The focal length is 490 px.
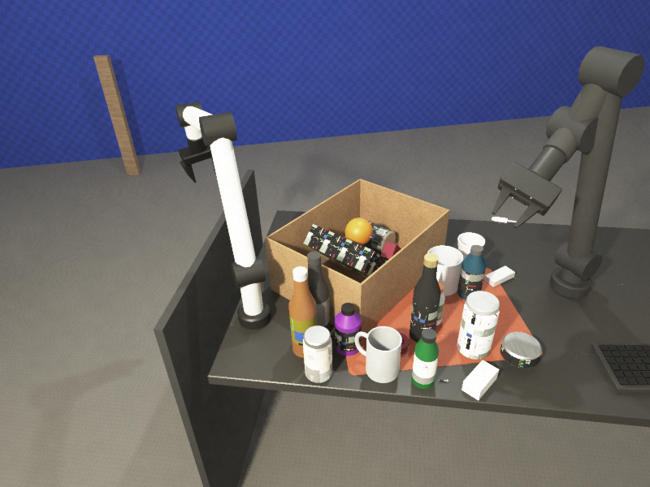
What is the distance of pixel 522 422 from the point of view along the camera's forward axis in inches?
70.78

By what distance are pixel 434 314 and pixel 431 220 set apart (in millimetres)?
349

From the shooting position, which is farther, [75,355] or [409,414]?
[75,355]

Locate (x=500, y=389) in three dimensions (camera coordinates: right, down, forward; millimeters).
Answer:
(374, 310, 1040)

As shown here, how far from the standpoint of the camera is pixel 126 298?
2427 millimetres

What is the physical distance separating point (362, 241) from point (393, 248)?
83 millimetres

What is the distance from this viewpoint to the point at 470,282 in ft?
4.05

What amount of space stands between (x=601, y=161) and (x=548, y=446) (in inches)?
44.98

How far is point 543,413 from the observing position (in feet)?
3.31

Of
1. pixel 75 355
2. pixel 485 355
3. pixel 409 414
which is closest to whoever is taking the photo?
pixel 485 355

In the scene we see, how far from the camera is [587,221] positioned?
3.720ft

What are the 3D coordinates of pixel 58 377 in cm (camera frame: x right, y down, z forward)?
(-110.7, 55.7, 202.6)

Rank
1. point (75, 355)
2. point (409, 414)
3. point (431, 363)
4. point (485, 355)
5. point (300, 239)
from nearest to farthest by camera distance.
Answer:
1. point (431, 363)
2. point (485, 355)
3. point (300, 239)
4. point (409, 414)
5. point (75, 355)

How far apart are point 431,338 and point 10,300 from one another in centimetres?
230.1

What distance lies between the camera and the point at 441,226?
131.2 cm

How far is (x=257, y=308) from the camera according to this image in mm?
1189

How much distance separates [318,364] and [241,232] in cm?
33.5

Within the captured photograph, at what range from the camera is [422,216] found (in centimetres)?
137.8

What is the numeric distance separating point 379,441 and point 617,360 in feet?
3.04

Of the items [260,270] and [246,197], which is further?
[246,197]

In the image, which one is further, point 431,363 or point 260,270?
point 260,270

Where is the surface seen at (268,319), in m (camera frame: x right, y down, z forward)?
(-0.140, 0.188, 1.212)

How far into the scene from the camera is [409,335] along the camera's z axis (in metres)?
1.17
